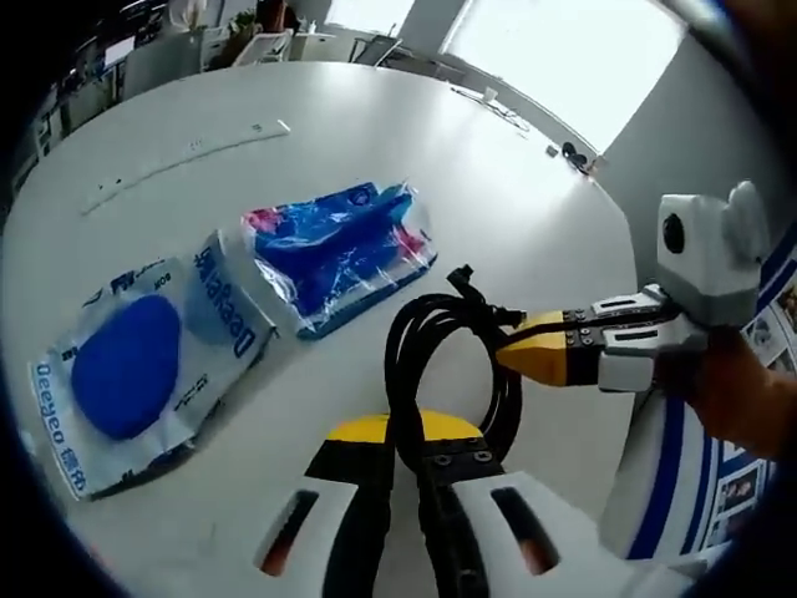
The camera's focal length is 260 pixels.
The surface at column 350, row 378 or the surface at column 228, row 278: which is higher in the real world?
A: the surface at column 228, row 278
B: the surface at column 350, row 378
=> A
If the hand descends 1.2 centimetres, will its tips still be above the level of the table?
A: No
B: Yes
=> B
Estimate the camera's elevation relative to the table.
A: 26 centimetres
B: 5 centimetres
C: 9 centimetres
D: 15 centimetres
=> D
